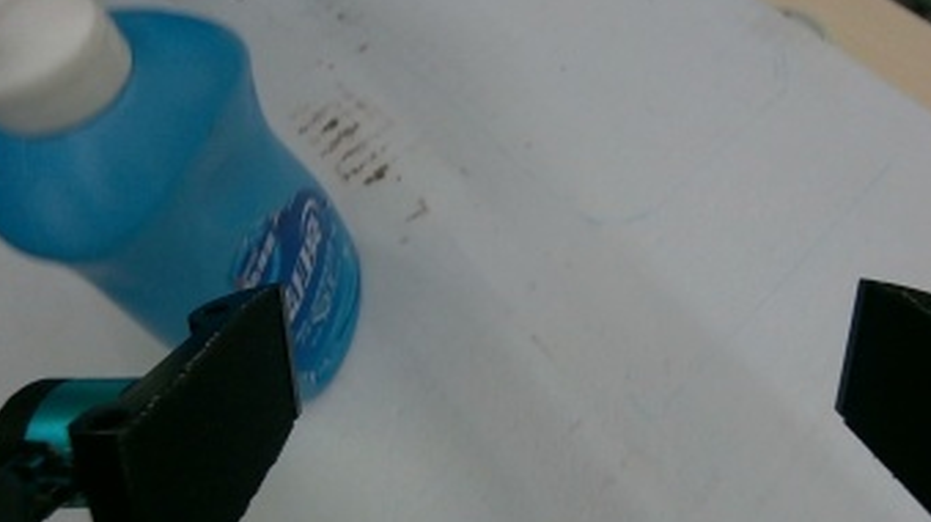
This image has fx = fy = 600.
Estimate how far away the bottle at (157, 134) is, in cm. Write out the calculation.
Real size ≈ 8.0 cm
Opposite edges: (74, 268), (224, 28)
Size in the image = √((224 − 74)² + (268 − 28)²) = 283 px
Distance from the camera = focal length × real size ÷ size in the image = 600 × 8.0 ÷ 283 = 17.0 cm
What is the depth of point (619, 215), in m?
0.32
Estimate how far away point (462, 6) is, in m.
0.39
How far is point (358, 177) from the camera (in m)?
0.33
